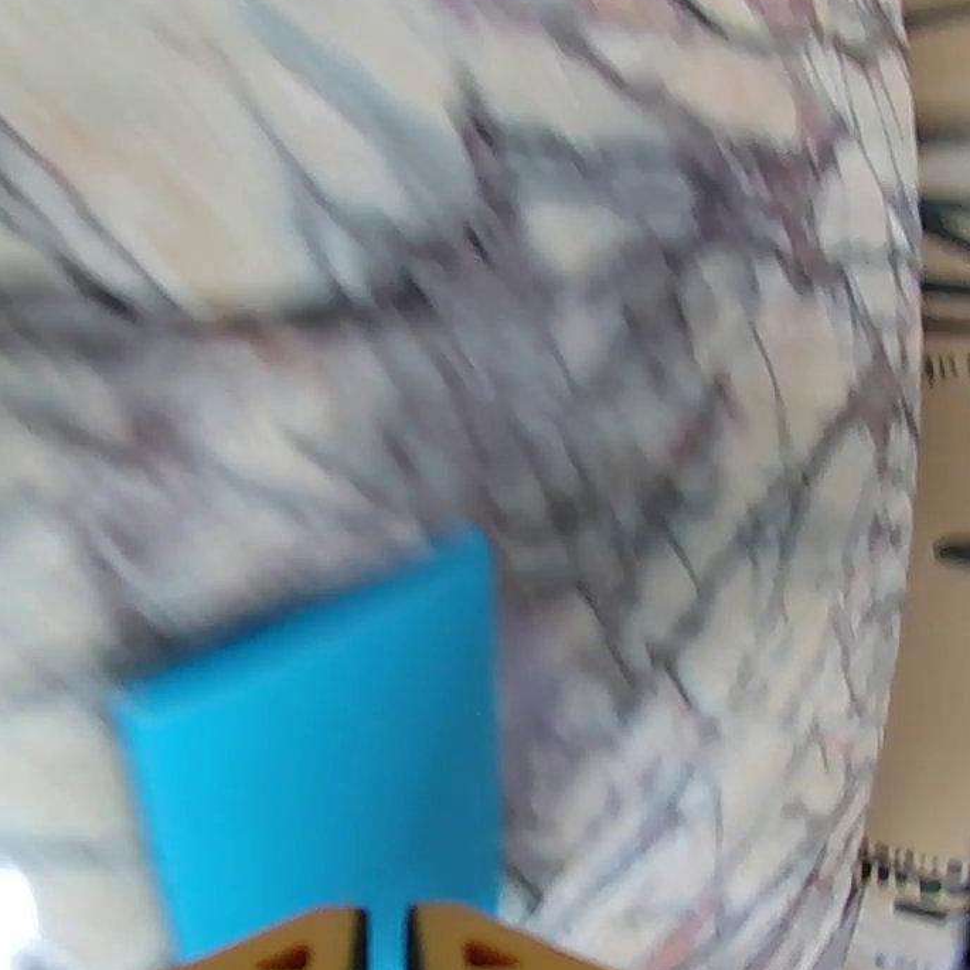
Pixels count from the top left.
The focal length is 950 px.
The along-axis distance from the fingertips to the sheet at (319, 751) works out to 7.1 centimetres.
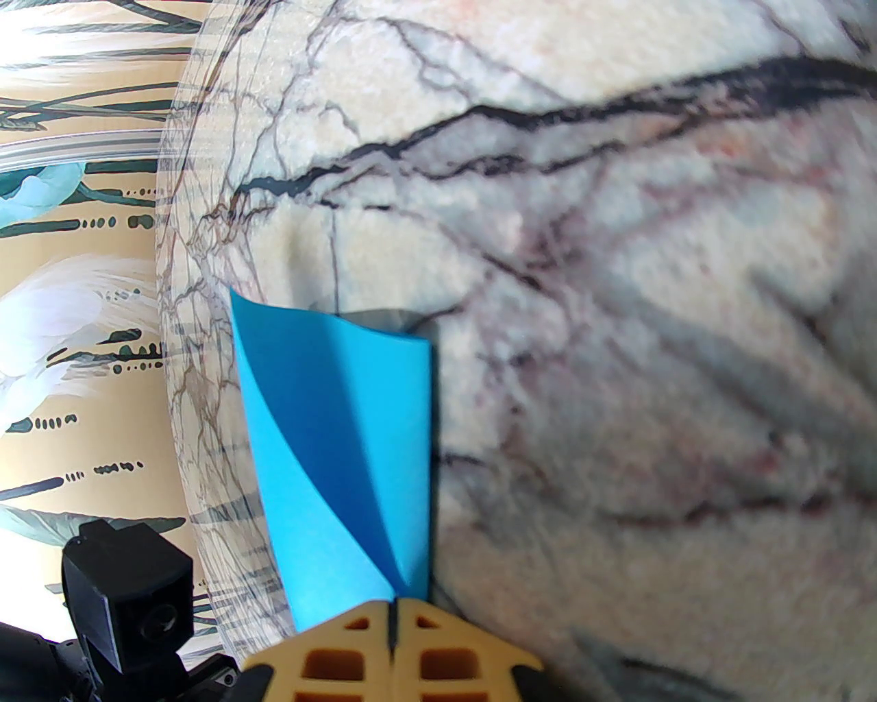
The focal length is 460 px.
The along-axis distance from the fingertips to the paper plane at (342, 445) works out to 2.0 centimetres.
